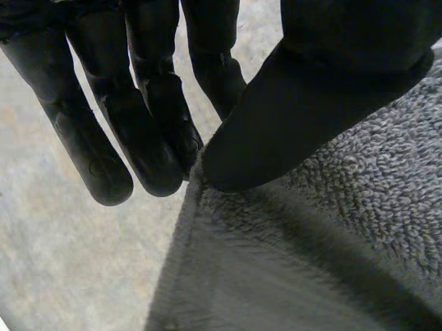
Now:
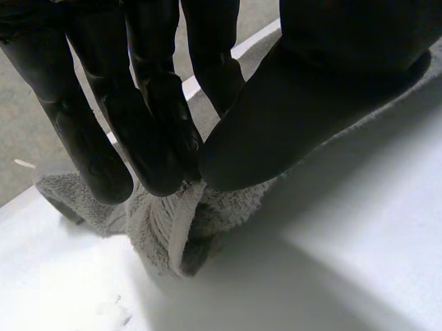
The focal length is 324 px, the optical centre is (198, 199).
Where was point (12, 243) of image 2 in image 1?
out of view
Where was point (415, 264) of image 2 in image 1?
out of view
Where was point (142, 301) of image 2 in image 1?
out of view
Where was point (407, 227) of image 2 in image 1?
out of view
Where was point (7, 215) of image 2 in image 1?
out of view
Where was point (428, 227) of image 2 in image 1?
out of view
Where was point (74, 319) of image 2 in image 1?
out of view
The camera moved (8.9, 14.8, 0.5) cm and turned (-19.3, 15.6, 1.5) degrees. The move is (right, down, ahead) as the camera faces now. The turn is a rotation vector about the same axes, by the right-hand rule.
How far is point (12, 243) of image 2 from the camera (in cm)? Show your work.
Match in image 1: out of view, so can't triangulate
Depth ≈ 42.0 cm
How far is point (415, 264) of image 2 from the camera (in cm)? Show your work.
Match in image 1: out of view, so can't triangulate
Depth ≈ 13.6 cm
